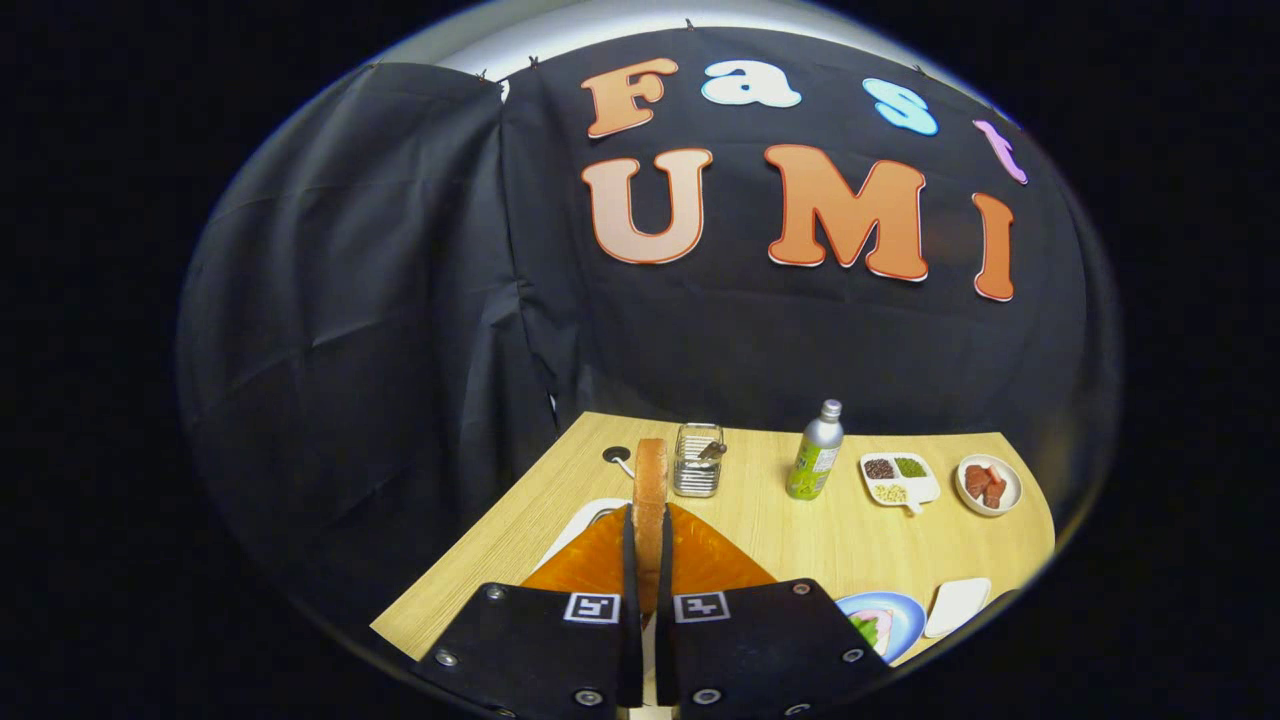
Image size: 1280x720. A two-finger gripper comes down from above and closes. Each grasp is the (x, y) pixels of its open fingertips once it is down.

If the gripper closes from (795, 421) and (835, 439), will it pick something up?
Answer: No

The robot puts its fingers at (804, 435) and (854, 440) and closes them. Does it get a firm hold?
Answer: No

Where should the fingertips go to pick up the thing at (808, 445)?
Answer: [[807, 413], [845, 429]]

